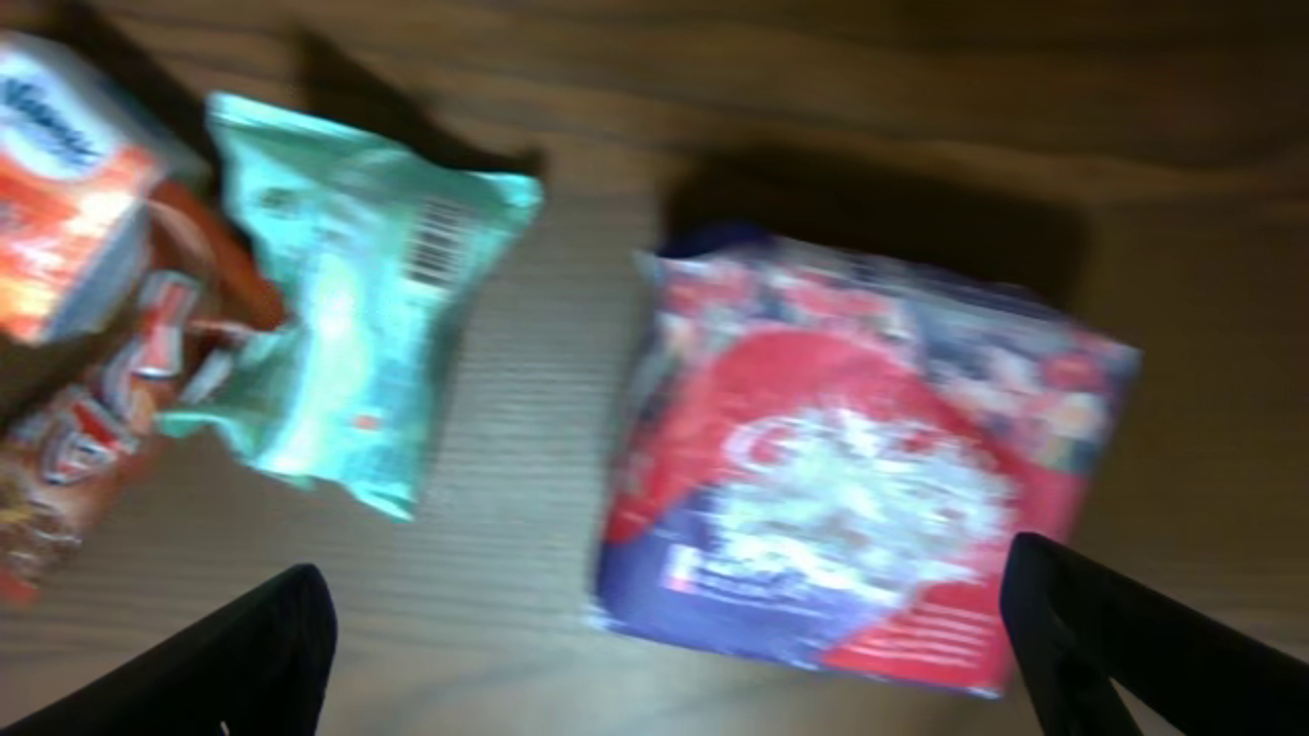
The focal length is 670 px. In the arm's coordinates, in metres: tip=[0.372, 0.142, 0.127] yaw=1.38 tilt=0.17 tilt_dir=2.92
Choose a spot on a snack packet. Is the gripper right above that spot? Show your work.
Snack packet: at (88, 154)
Where the gripper would land: (648, 416)
Gap right in the image ≈ -0.154 m
Gap up in the image ≈ 0.068 m
Image right, in the arm's axes = (cos(yaw), sin(yaw)) = (cos(1.38), sin(1.38)) = (0.190, 0.982)
Image up, in the arm's axes = (-sin(yaw), cos(yaw)) = (-0.982, 0.190)
Move = gap right × image right + gap up × image up = -0.154 × (0.190, 0.982) + 0.068 × (-0.982, 0.190) = (-0.096, -0.138) m
Goal = tip + move = (0.372, 0.142) + (-0.096, -0.138) = (0.276, 0.004) m
Distance to move = √((-0.096)² + (-0.138)²) = 0.168 m
Lined up (within 0.02 m)? 0.168 ≥ 0.02, so no
